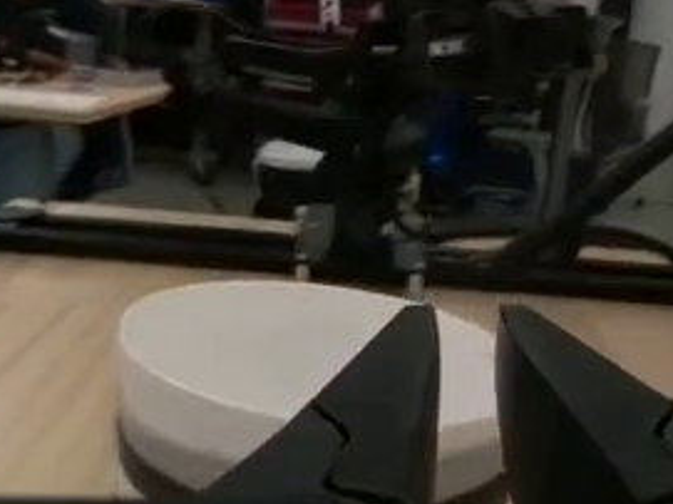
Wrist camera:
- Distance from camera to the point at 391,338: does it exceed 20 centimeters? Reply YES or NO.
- NO
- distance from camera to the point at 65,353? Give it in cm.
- Somewhere near 57.3 centimeters.
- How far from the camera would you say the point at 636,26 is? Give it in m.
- Roughly 4.732 meters.
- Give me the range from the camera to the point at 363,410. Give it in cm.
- It's roughly 7.4 centimeters from the lens.
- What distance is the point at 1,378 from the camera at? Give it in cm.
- Maybe 53.2 centimeters.
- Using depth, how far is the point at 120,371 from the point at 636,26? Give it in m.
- Roughly 5.054 meters in a straight line.
